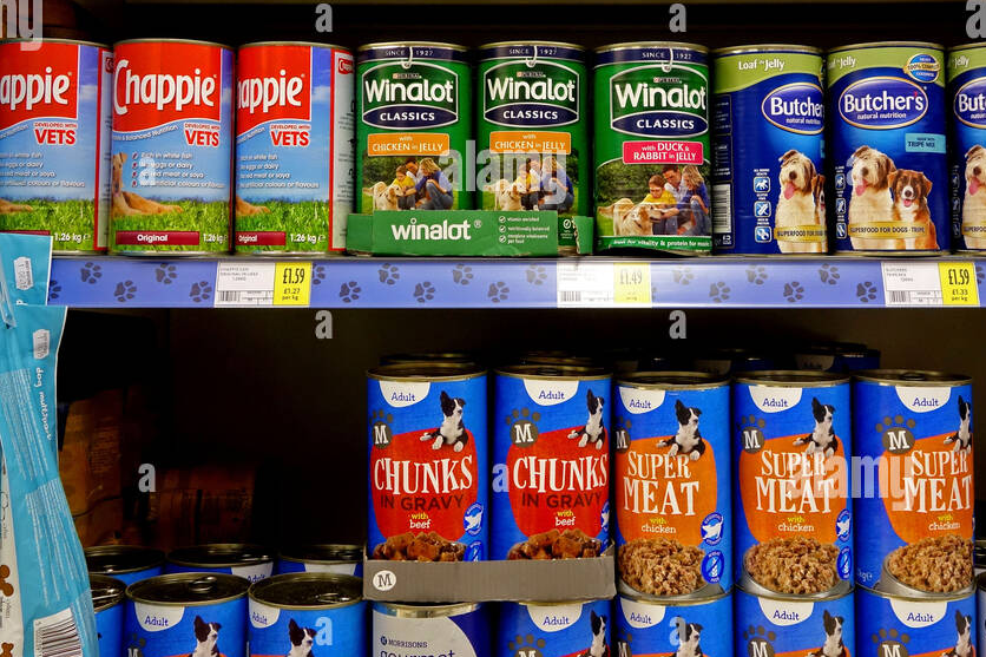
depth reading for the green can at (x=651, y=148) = 36 inches
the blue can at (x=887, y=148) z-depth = 36 inches
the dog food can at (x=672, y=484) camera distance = 35 inches
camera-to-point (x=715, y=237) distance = 38 inches
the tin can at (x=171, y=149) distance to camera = 36 inches
